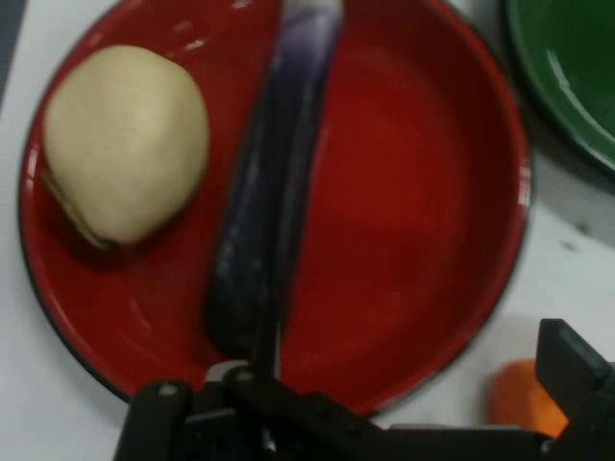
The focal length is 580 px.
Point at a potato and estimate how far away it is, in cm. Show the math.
Location: (124, 144)
Edges: (54, 197), (196, 86)
Size in pixels = √((196 − 54)² + (197 − 86)²) = 180 px
Physical size ≈ 8.5 cm
Depth = focal length × physical size ÷ size in pixels = 580 × 8.5 ÷ 180 = 27.4 cm
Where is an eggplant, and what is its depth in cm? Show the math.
Location: (274, 182)
Edges: (237, 169), (308, 183)
Size in pixels = √((308 − 237)² + (183 − 169)²) = 72 px
Physical size ≈ 3.6 cm
Depth = focal length × physical size ÷ size in pixels = 580 × 3.6 ÷ 72 = 29.0 cm
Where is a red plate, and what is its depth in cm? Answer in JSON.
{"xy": [413, 193], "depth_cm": 30.0}
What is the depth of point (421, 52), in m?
0.302
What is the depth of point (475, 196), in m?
0.291
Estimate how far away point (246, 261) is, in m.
0.260
